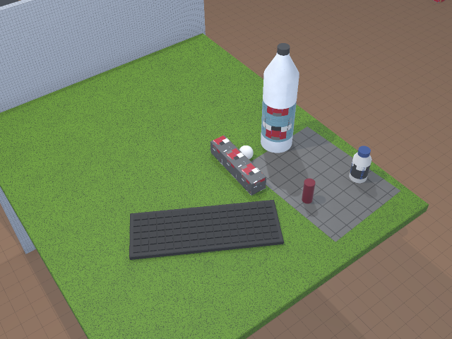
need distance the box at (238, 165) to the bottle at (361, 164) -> 0.31 metres
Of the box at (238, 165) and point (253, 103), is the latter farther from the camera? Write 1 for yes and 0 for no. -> 1
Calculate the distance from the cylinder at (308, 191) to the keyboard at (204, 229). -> 0.27 metres
